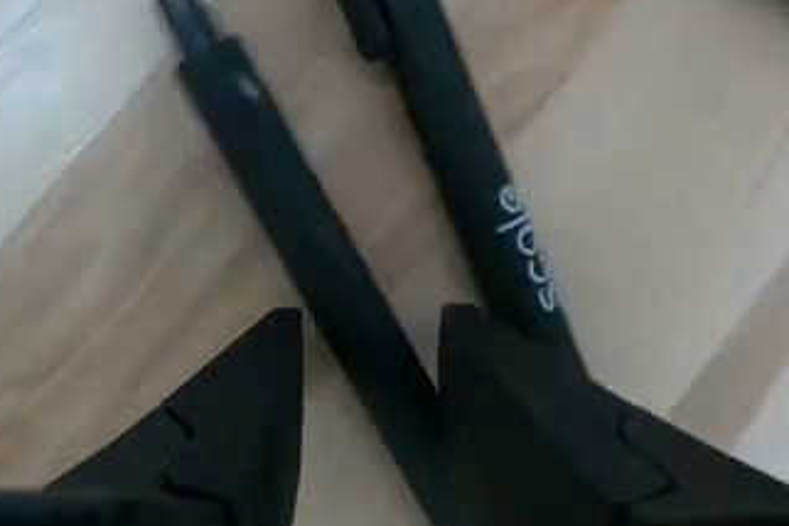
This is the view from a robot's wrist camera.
To slide the thicker black pen at (x=436, y=126) away from the thinner black pen at (x=286, y=200), which way should I push it, left or right, from the camera's view? right
If a sheet slid horizontally across the camera's lens and covered the thinner black pen at (x=286, y=200) before the thicker black pen at (x=436, y=126), which side did it come in from, right or left? left
